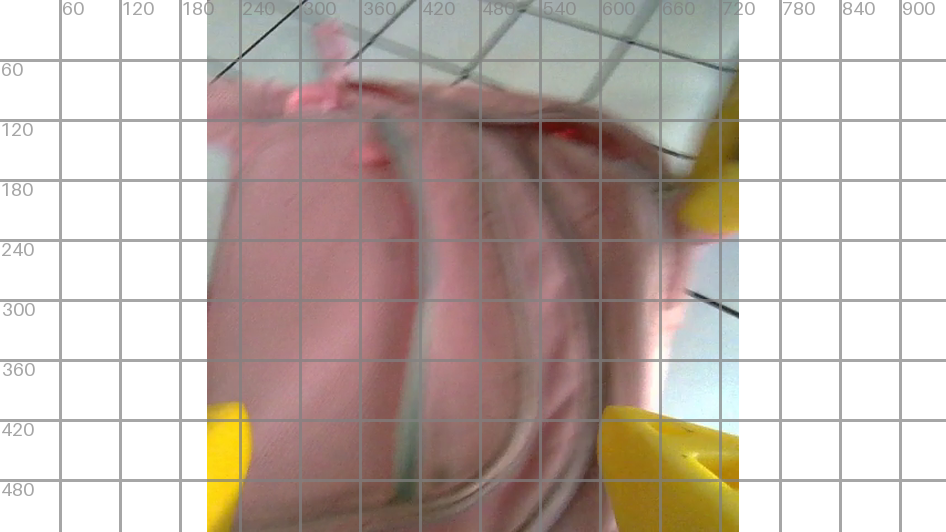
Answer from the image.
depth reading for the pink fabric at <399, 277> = 22.3 cm
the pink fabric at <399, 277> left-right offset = left 1.2 cm
